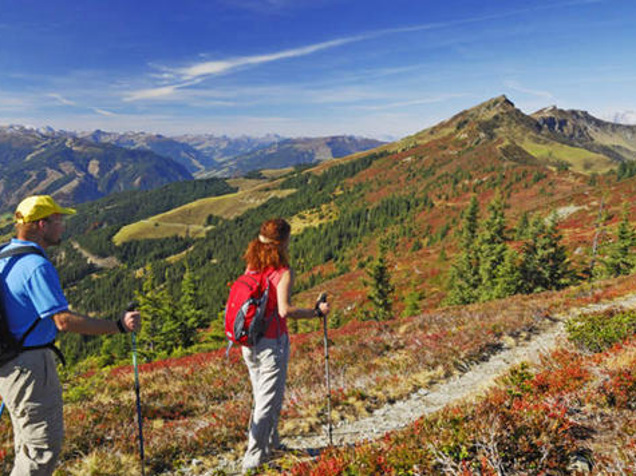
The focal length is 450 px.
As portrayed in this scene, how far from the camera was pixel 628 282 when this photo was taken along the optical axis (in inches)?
933

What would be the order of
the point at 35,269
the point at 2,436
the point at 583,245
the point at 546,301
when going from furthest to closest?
1. the point at 583,245
2. the point at 546,301
3. the point at 2,436
4. the point at 35,269

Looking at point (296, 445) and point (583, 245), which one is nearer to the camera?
point (296, 445)

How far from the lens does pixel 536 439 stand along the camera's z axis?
5553 mm

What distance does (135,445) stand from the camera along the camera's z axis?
6.91 m

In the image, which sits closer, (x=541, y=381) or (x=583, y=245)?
(x=541, y=381)

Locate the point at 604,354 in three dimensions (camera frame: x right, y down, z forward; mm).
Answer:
(5623, 2403, 9477)

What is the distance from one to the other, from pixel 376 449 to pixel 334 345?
8.46m

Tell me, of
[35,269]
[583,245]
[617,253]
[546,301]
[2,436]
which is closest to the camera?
[35,269]

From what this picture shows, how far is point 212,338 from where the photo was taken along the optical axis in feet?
124

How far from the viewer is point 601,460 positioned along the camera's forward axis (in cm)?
523

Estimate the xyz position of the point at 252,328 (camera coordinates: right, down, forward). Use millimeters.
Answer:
(-886, 1195, 5638)

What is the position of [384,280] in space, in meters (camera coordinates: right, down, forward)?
(6.90, 4.90, 49.65)

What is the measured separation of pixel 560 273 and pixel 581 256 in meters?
23.4

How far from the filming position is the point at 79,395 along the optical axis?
10110mm

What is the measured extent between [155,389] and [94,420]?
283cm

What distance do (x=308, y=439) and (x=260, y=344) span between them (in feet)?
10.2

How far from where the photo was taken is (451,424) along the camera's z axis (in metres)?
6.01

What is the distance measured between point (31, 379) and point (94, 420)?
4.52m

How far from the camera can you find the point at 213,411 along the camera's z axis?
906 cm

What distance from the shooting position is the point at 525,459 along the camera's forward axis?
5397 millimetres

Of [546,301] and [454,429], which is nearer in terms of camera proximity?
[454,429]

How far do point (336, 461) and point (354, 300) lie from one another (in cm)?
6177
